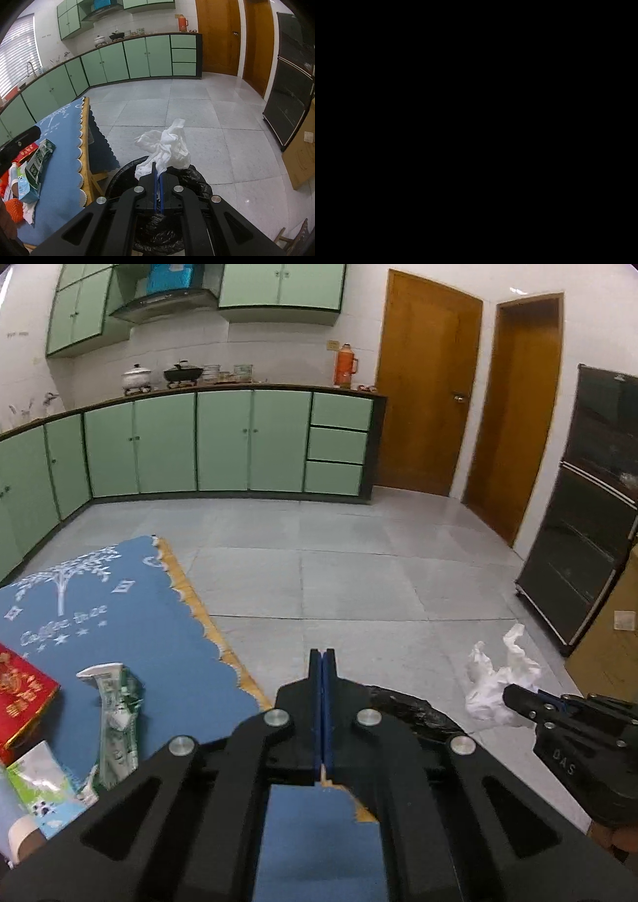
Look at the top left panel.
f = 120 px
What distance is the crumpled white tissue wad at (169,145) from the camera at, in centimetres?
Its depth is about 11.8 cm.
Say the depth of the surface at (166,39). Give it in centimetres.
It's about 135.4 cm away.
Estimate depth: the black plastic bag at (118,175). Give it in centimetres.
The camera is 39.7 cm from the black plastic bag at (118,175).
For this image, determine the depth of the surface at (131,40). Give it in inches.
Close to 55.2 in.
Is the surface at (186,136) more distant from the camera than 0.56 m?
yes
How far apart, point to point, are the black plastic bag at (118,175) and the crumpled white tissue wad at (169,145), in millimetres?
They're about 345 mm apart.
